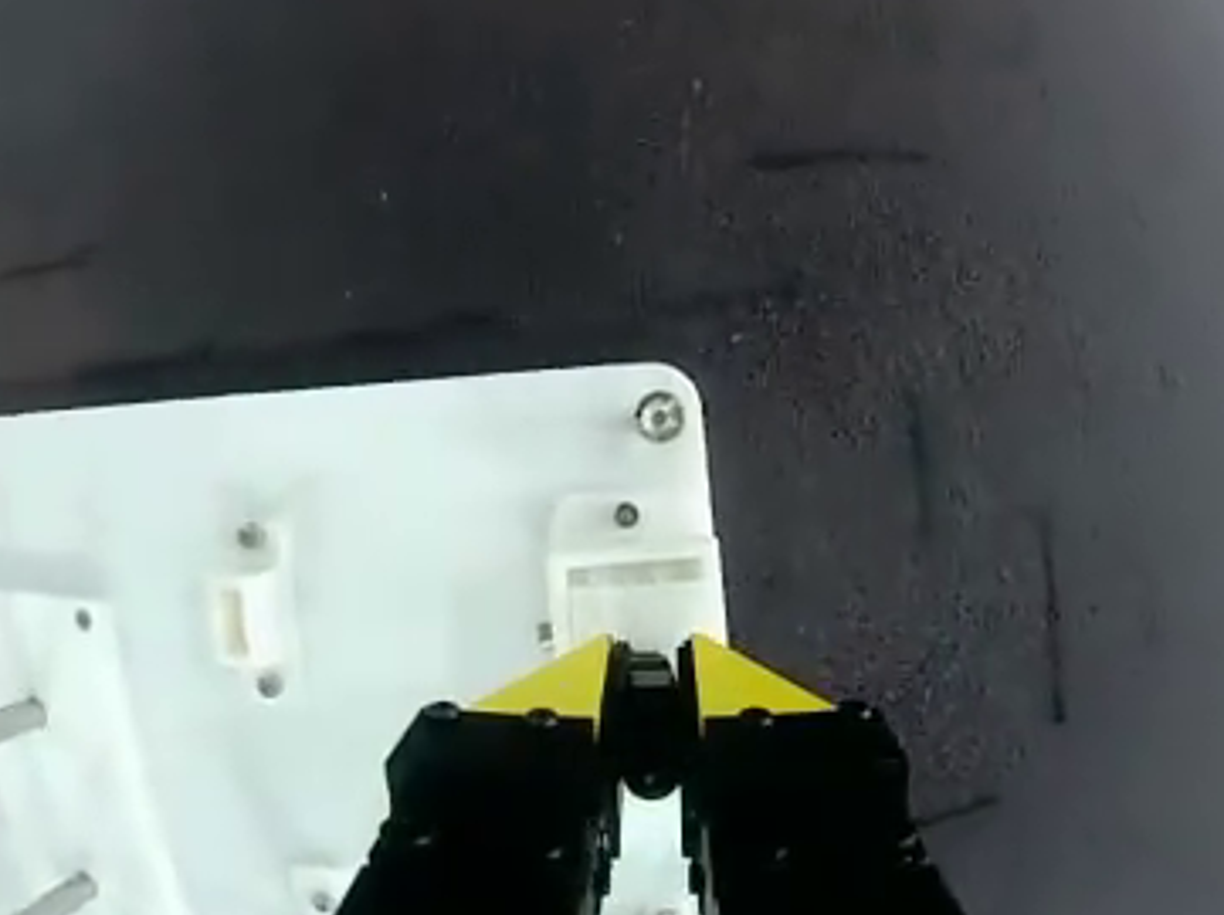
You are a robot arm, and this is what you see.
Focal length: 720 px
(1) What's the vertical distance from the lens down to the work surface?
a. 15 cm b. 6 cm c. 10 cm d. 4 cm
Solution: a.
